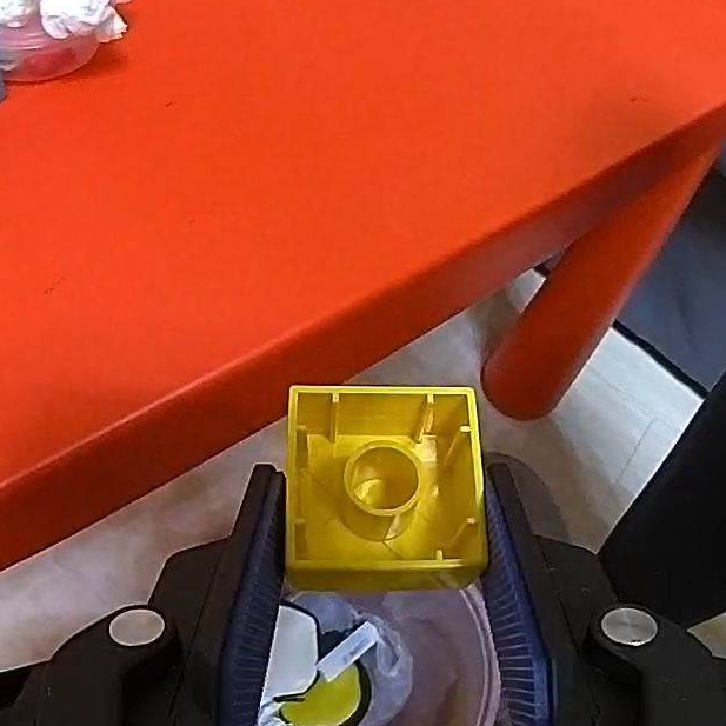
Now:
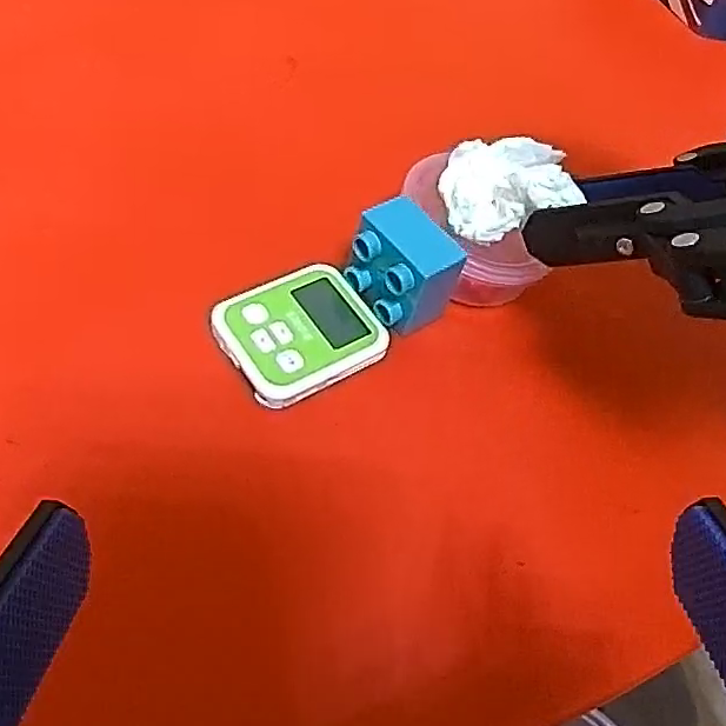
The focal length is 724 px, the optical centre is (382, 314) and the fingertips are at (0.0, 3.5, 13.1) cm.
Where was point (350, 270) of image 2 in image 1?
out of view
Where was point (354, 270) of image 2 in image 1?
out of view
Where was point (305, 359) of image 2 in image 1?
out of view
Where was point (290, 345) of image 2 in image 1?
out of view
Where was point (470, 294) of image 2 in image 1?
[29, 70]
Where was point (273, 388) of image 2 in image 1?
out of view
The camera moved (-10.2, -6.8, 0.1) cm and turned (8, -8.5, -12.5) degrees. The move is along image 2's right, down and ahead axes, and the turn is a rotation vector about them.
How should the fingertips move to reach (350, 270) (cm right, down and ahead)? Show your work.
In image 1: out of view, so can't triangulate
Depth ≈ 23.8 cm
Right of the camera = (x - centre x) * depth / focal length = (350 - 382) * 23.8 / 724 = -1.1 cm
Down from the camera = (y - centre y) * depth / focal length = (270 - 314) * 23.8 / 724 = -1.4 cm
Offset = (right, down, depth) - fingertips = (-1.1, -1.4, 23.8) - (0.0, 3.5, 13.1) = (-1.1, -4.9, 10.7) cm
Would the fingertips close on that exact spot? no
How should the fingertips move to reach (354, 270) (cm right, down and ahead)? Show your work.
In image 1: out of view, so can't triangulate
Depth ≈ 23.7 cm
Right of the camera = (x - centre x) * depth / focal length = (354 - 382) * 23.7 / 724 = -0.9 cm
Down from the camera = (y - centre y) * depth / focal length = (270 - 314) * 23.7 / 724 = -1.4 cm
Offset = (right, down, depth) - fingertips = (-0.9, -1.4, 23.7) - (0.0, 3.5, 13.1) = (-0.9, -4.9, 10.6) cm
Would the fingertips close on that exact spot? no
